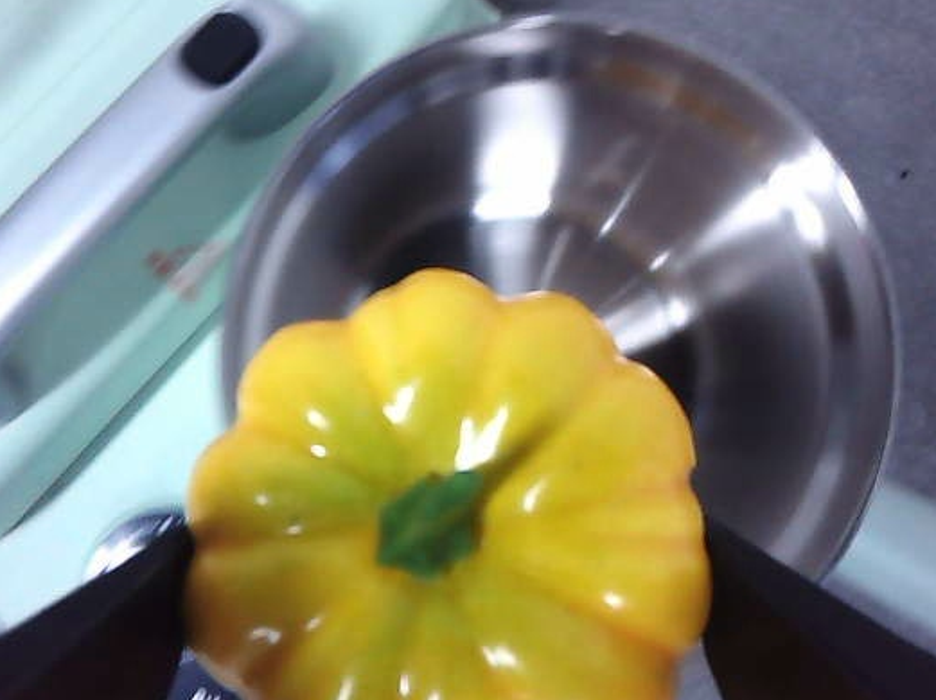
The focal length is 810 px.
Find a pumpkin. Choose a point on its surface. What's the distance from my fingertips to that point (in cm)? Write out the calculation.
Where the fingertips would meet: at (446, 550), depth ≈ 12.3 cm
Pumpkin: at (455, 548), depth ≈ 10.8 cm
Ahead = object depth - fingertip depth = 10.8 - 12.3 = -1.5 cm
Right of the fingertips ≈ 0.1 cm
Down from the fingertips ≈ -0.4 cm
Distance = √(ahead² + right² + down²) = √((-1.5)² + 0.1² + (-0.4)²) = 1.6 cm
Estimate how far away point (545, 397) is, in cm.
11.3
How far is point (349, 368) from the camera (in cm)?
11.8
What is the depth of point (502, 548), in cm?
11.0
